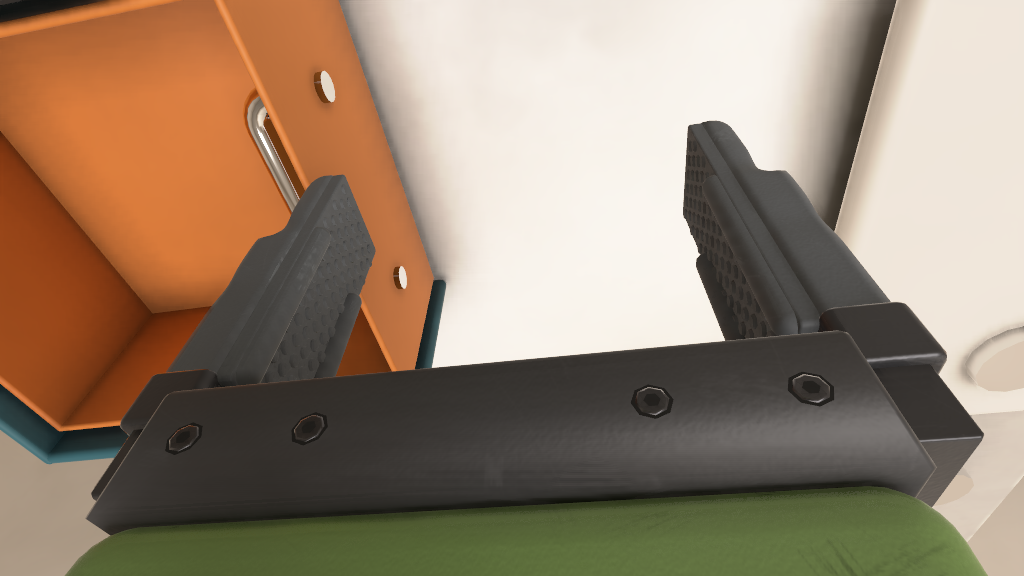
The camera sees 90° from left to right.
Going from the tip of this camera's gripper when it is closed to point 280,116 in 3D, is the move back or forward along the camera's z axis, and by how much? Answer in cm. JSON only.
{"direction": "forward", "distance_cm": 2.5}

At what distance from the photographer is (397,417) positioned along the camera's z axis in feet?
0.215

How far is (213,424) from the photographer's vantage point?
7.0cm

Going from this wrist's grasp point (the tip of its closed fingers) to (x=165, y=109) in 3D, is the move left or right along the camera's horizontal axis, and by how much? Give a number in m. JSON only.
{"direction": "left", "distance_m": 0.182}

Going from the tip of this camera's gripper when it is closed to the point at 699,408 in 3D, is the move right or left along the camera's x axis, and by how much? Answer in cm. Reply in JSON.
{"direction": "right", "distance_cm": 2.0}

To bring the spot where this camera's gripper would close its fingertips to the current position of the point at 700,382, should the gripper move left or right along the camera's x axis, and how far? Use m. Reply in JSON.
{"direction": "right", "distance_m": 0.021}

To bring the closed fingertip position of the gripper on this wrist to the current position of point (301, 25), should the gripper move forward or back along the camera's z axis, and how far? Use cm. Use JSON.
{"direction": "forward", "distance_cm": 4.8}

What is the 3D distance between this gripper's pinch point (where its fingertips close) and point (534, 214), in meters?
0.172

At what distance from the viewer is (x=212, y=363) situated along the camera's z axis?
9.3 cm

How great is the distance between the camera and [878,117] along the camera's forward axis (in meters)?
0.234

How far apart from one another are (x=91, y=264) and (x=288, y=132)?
0.773ft

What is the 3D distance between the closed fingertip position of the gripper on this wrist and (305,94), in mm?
102

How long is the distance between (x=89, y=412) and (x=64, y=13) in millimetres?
235

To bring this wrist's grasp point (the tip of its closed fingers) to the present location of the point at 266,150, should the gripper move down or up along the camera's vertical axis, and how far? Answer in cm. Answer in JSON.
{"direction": "up", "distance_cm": 3.1}

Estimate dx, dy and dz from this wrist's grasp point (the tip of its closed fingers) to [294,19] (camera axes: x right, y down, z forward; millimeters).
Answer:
(-83, -73, 43)

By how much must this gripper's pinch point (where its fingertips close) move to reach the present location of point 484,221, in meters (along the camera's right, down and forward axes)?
(-0.019, -0.014, 0.175)

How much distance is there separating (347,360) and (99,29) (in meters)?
0.199

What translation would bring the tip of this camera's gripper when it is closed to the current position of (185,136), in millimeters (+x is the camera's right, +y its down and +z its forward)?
(-177, -54, 128)

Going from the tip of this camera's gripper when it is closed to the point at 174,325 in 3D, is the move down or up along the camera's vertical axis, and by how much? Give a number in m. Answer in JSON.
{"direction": "down", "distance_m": 0.053}

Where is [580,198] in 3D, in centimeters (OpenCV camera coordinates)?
(4.2, -5.4, 31.4)
